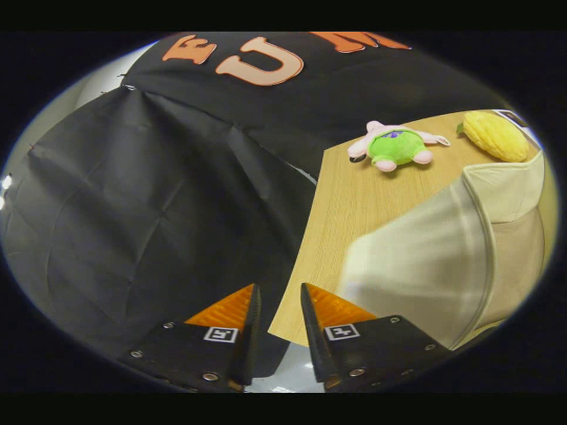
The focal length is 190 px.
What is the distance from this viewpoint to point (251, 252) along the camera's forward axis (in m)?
0.74

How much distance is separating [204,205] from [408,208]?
0.61 meters

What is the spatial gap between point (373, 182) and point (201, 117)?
692 mm

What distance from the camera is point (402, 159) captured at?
306mm

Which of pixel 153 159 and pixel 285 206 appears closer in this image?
pixel 153 159

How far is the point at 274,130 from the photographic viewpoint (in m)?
0.72

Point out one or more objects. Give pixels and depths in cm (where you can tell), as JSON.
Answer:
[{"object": "wooden table", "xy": [349, 200], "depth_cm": 41.4}, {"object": "yellow corn-shaped toy", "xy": [497, 137]}, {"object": "beige fabric storage box", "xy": [426, 265]}]

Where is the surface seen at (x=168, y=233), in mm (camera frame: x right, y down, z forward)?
(-369, 74, 538)

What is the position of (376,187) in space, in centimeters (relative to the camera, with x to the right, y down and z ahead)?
(20.0, -6.3, 38.0)

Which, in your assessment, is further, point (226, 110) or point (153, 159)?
point (226, 110)

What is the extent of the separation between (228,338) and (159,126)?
2.560 ft

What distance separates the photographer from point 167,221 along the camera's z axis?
21.43 inches

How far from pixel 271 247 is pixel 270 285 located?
19.1 centimetres

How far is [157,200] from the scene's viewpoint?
53.2 cm

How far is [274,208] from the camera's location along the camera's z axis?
2.818ft

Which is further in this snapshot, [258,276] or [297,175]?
[297,175]

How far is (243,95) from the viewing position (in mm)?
583

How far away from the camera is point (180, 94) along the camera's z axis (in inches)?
22.53
